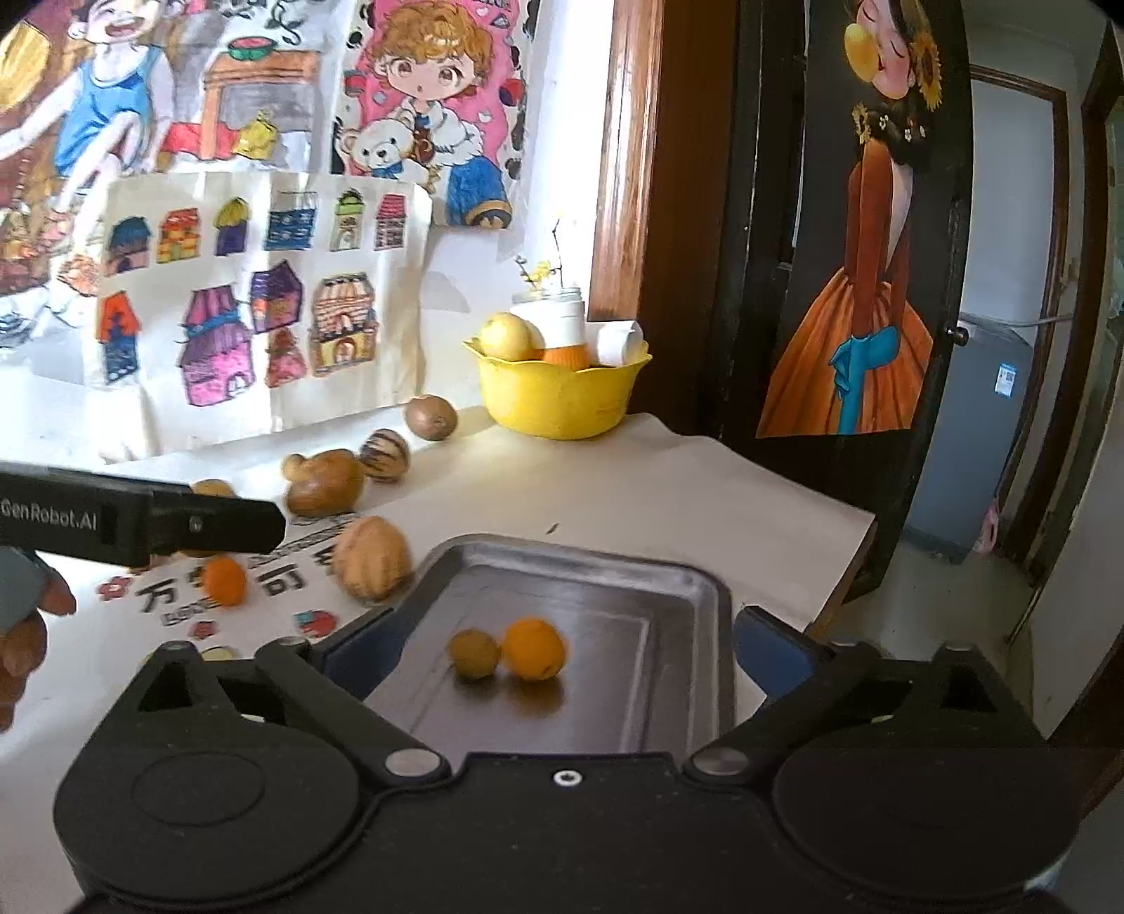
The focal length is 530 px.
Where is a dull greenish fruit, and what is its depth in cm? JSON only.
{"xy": [475, 653], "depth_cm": 26.4}
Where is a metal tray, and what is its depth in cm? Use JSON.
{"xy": [674, 569], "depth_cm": 35.3}
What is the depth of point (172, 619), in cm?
26.8
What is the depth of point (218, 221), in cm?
35.0
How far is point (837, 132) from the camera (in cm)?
70.3
